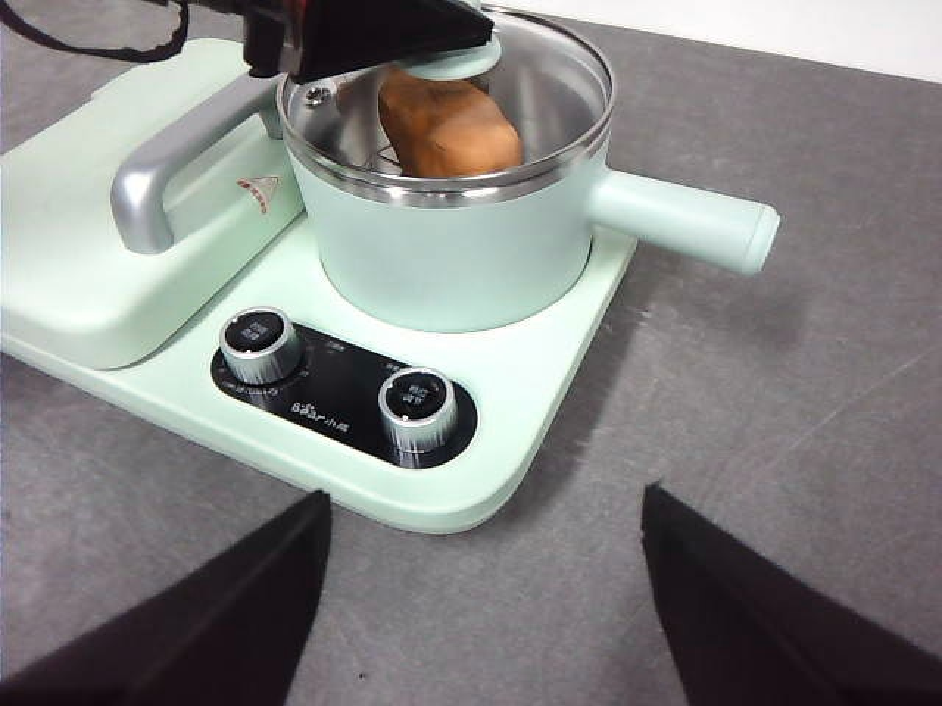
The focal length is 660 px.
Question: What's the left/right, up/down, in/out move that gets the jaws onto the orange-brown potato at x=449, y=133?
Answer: Should be 16 mm to the left, 55 mm up and 223 mm forward.

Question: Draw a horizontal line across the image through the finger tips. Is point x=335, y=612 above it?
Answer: No.

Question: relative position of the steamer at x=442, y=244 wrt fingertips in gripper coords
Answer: About 18 mm to the left, 10 mm up and 184 mm forward.

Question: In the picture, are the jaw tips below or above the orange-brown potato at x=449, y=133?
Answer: In the picture, the jaw tips are below the orange-brown potato at x=449, y=133.

